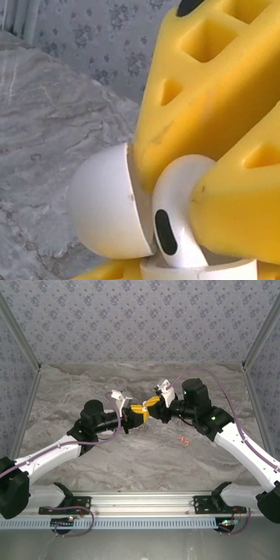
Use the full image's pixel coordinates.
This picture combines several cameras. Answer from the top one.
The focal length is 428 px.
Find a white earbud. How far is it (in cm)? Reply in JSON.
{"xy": [175, 213], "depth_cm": 7.2}
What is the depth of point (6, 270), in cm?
38.0
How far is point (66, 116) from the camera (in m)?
0.611
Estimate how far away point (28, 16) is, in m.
0.801
